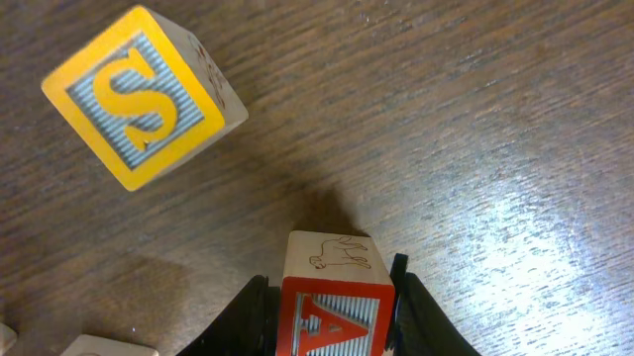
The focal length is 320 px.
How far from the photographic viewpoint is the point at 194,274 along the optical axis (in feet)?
0.388

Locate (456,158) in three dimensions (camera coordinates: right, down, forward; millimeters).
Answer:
(48, -6, 109)

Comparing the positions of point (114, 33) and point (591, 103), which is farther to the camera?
point (591, 103)

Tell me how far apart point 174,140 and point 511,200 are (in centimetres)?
11.0

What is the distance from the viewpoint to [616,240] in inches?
4.62

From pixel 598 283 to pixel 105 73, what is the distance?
0.573ft

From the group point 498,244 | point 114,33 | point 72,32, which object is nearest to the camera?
point 114,33

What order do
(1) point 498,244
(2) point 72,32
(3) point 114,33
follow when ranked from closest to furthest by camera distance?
(3) point 114,33
(2) point 72,32
(1) point 498,244

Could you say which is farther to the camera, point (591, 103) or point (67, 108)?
point (591, 103)

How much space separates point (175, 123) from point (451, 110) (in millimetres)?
83

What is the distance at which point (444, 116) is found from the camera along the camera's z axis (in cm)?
10.5

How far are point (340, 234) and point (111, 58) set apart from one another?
8.2cm

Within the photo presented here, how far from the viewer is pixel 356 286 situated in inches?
3.05

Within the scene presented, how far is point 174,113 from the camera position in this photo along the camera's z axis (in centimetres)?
7.2

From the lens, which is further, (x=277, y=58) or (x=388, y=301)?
(x=277, y=58)

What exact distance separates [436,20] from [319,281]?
86 millimetres

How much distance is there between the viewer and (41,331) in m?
0.121

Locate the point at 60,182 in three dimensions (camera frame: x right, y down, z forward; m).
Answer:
(-0.085, 0.002, 0.107)

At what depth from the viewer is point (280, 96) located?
10.4cm

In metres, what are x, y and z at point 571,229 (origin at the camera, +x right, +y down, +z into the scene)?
(0.094, 0.019, 0.116)

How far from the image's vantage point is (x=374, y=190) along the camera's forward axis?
11.1cm

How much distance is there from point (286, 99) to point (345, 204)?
0.041m

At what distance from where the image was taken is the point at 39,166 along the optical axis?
10.5 centimetres
